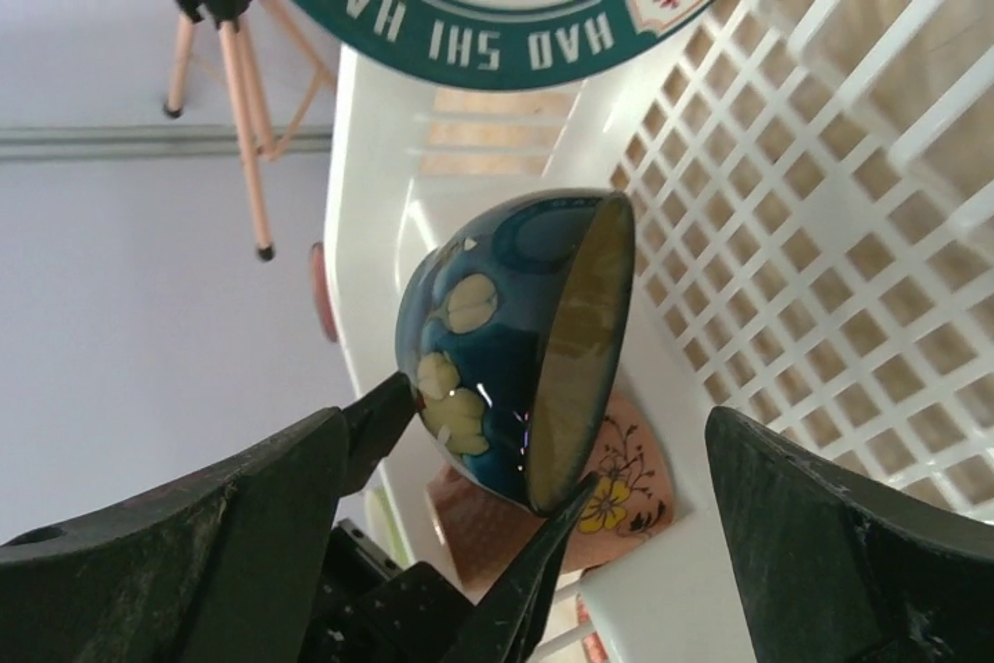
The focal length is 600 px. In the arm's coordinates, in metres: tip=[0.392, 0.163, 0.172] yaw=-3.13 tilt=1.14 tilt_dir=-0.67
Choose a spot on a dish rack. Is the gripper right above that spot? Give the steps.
Dish rack: at (862, 151)
Spot straight below the gripper: (860, 343)
Offset right in the picture ≈ -0.007 m
Offset up in the picture ≈ 0.068 m
Picture right, in the arm's axes = (cos(yaw), sin(yaw)) = (cos(-3.13), sin(-3.13)) = (-1.000, -0.012)
Picture up, in the arm's axes = (-sin(yaw), cos(yaw)) = (0.012, -1.000)
Move = offset right × picture right + offset up × picture up = -0.007 × (-1.000, -0.012) + 0.068 × (0.012, -1.000) = (0.008, -0.068) m
New position = tip + move = (0.392, 0.163) + (0.008, -0.068) = (0.400, 0.095) m
Length of the move = √(0.008² + (-0.068)²) = 0.068 m
Lined up (within 0.02 m)? 0.068 ≥ 0.02, so no
